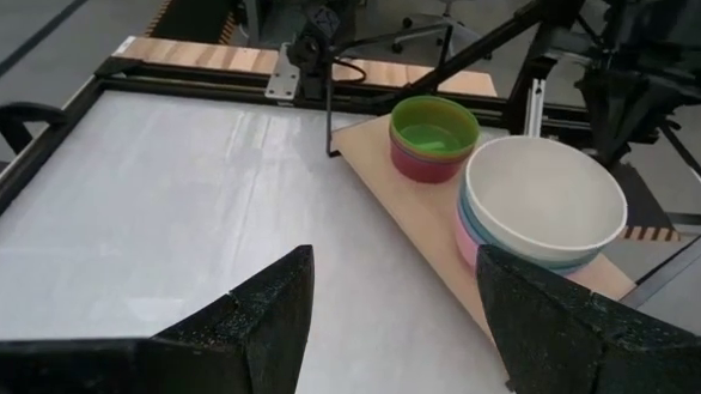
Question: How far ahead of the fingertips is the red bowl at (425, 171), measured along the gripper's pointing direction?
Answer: 0.413 metres

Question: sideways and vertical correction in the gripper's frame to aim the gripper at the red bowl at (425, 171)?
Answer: 0.075 metres right, then 0.094 metres down

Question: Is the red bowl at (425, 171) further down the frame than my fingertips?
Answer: no

